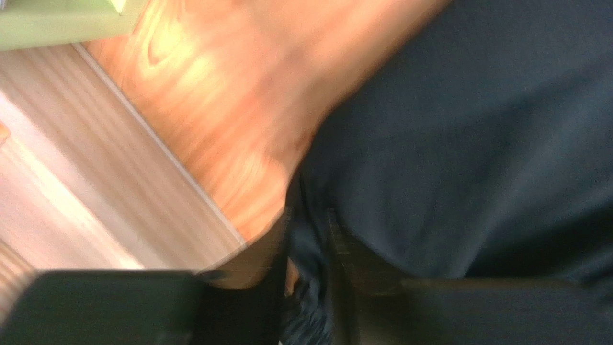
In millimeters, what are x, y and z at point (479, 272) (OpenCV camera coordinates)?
(93, 54, 170)

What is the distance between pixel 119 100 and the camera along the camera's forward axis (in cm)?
17.3

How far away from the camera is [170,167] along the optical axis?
0.18 metres

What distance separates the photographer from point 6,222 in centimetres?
26.3

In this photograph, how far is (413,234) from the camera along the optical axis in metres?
0.17

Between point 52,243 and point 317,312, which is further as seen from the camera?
point 52,243

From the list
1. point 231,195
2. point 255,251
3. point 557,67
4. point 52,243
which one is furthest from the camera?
point 52,243

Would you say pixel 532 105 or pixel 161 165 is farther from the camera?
pixel 161 165

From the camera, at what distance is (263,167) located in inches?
6.98

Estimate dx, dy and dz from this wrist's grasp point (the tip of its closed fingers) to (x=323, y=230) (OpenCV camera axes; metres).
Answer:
(0.008, 0.013, 0.031)

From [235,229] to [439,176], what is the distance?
130 mm

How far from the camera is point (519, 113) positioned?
0.13 m

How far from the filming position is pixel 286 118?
0.16 meters

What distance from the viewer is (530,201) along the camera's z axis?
0.15m

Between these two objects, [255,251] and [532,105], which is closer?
[255,251]

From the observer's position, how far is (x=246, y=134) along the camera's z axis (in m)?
0.17

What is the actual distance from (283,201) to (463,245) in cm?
10.1

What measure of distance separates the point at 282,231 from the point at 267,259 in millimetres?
25

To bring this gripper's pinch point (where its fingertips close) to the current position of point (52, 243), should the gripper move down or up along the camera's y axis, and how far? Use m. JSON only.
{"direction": "down", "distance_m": 0.038}

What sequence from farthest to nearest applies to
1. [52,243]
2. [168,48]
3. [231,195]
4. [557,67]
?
[52,243] → [231,195] → [168,48] → [557,67]

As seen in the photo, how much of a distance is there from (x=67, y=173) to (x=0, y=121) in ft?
0.11

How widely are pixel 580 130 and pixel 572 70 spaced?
2.6cm

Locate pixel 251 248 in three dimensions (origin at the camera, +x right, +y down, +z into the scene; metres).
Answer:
(-0.018, 0.022, 0.094)

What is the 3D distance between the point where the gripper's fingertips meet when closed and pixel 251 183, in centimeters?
5.2

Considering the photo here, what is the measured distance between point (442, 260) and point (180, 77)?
0.563 feet

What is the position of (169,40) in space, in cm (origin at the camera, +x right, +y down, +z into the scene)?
(-7.0, -6.8, 15.4)

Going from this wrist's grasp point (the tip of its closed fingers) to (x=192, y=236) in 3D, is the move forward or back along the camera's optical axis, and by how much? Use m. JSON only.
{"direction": "forward", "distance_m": 0.028}
